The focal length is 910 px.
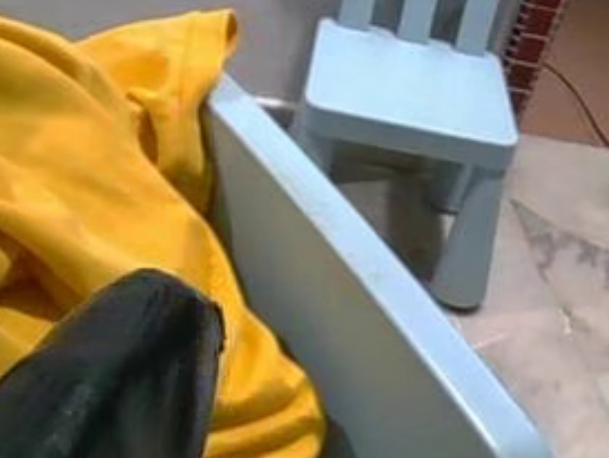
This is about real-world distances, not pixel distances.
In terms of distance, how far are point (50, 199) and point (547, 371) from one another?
3.326 ft

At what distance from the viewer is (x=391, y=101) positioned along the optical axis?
1.213 metres

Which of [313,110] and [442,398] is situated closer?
[442,398]

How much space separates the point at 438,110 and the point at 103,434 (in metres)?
1.175

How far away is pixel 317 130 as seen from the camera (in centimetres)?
119.3

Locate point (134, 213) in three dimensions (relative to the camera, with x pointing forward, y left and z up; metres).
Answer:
(0.409, 0.071, 0.006)

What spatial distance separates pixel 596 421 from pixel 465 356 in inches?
35.52

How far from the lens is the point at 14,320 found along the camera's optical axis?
332 millimetres

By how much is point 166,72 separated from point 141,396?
42.1cm

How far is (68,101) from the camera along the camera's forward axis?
1.368 feet

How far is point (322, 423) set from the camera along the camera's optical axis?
1.338 feet

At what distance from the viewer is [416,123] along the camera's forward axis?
118.0cm

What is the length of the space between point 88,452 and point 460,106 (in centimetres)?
120.5

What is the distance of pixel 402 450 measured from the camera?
0.390 meters

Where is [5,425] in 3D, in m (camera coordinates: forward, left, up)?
(0.069, 0.021, -0.014)

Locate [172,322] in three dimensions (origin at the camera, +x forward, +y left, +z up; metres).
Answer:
(0.091, 0.012, -0.009)

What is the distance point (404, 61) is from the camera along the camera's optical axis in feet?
4.299

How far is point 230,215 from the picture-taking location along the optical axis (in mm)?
478

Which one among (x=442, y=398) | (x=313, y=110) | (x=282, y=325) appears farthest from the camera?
(x=313, y=110)

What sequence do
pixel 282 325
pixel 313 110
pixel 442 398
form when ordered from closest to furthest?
pixel 442 398 → pixel 282 325 → pixel 313 110

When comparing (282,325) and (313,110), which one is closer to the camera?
(282,325)

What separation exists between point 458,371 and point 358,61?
0.958 meters
